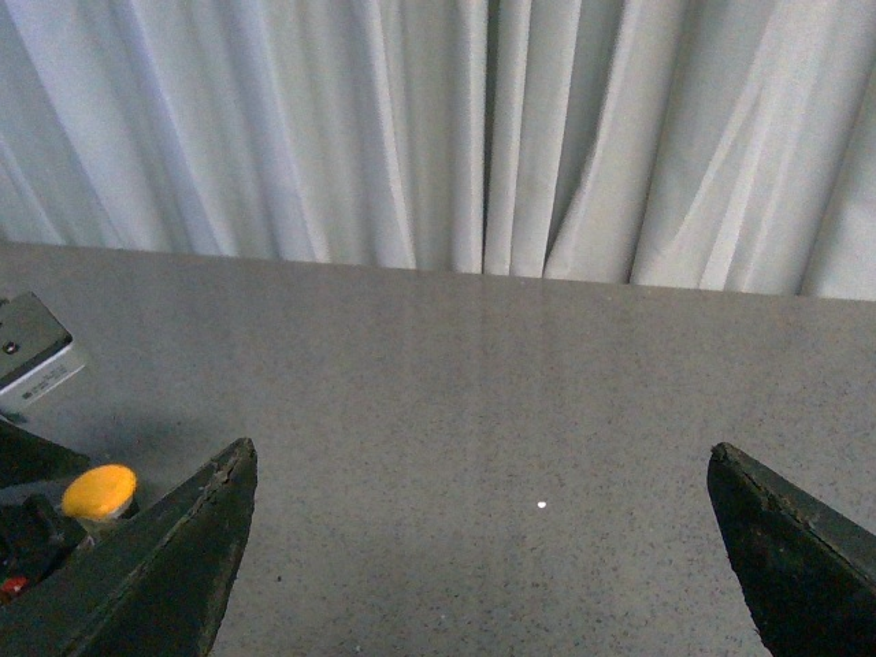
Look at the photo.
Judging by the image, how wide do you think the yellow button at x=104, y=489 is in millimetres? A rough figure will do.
roughly 39mm

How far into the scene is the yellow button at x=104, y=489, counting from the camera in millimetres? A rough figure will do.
roughly 311mm

